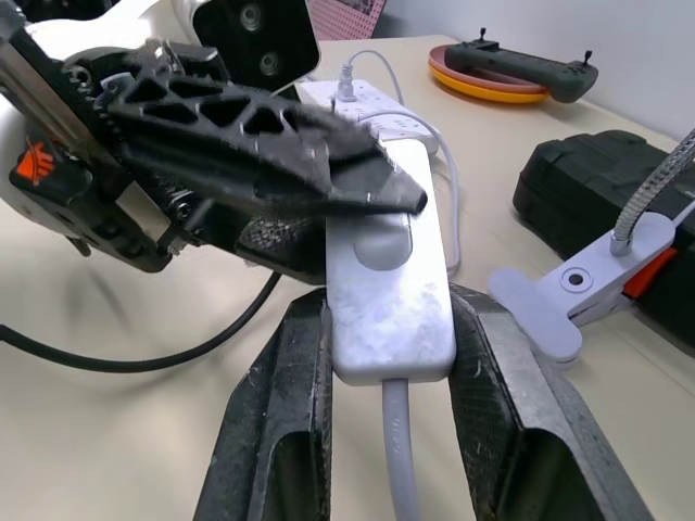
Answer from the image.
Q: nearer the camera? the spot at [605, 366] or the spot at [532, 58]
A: The spot at [605, 366]
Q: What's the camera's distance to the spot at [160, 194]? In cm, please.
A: 11.2 cm
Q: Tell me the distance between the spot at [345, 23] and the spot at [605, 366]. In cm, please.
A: 88.8 cm
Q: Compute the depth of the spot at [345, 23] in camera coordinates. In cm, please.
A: 91.3 cm
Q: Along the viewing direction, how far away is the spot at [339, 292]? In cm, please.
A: 8.6 cm
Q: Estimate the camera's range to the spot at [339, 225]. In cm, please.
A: 8.9 cm
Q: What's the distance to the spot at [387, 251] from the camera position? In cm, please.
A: 8.6 cm
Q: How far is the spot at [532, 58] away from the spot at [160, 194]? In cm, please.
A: 59.7 cm
